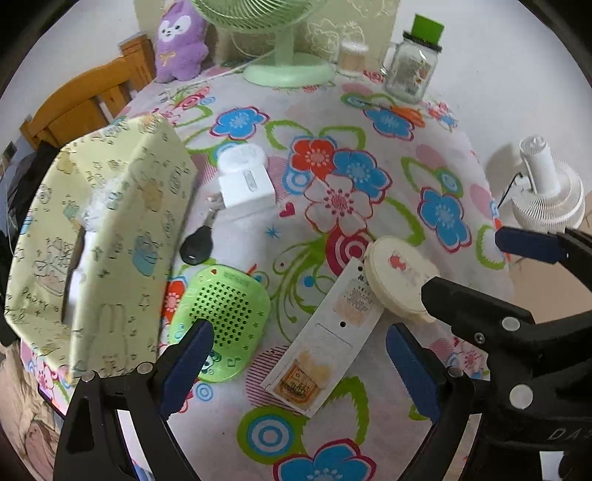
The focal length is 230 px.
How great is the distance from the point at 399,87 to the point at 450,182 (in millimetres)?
214

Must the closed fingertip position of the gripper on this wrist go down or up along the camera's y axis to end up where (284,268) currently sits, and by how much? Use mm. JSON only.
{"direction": "up", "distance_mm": 26}

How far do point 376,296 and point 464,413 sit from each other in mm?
115

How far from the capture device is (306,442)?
0.450 feet

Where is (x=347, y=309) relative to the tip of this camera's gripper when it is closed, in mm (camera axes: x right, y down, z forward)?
(36, 2, 30)

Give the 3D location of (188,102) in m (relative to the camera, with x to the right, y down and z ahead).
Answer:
(-0.190, -0.268, 0.289)

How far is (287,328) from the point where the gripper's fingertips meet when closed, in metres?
0.047

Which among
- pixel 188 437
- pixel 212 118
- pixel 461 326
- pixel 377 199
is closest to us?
pixel 461 326

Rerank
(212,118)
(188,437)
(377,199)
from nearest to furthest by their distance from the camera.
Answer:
(188,437)
(377,199)
(212,118)

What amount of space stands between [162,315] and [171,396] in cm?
12.8

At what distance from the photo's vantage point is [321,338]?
15.2cm

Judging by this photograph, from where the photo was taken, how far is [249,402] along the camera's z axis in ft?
0.487

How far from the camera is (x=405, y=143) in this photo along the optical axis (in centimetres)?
26.3

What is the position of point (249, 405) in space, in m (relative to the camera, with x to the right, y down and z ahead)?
(-0.038, 0.114, 0.148)

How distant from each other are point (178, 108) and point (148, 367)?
1.285 ft

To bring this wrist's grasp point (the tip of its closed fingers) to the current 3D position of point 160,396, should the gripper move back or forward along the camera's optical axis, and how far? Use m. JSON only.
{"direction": "back", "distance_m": 0.073}

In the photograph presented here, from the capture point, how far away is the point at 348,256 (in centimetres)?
19.6

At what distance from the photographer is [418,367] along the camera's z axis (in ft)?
0.247

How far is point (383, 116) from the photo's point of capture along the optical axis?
0.937 feet

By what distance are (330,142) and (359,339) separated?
0.223 m

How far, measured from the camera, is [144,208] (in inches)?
5.02

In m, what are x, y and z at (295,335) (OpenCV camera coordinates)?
(-0.002, 0.060, 0.171)

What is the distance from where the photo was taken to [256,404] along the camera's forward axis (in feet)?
0.487

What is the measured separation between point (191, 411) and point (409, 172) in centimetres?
33.7

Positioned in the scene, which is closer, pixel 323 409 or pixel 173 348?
pixel 173 348

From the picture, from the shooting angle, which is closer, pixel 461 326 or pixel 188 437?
pixel 461 326

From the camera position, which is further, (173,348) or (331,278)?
(331,278)
